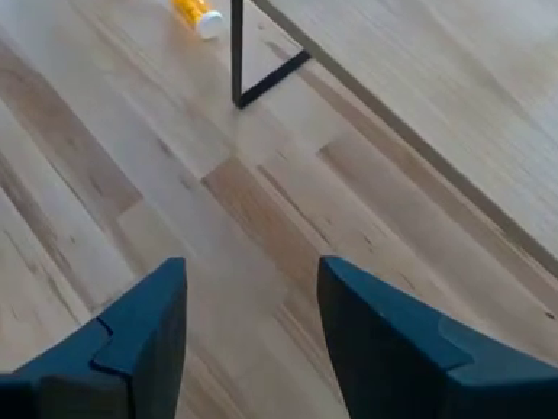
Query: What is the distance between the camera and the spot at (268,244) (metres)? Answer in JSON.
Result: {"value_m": 0.38}
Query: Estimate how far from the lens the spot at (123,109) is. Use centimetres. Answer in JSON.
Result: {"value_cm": 40}
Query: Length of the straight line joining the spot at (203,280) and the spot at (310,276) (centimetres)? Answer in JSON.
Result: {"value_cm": 8}
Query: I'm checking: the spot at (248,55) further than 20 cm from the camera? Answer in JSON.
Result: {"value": true}
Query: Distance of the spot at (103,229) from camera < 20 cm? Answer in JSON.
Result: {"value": false}
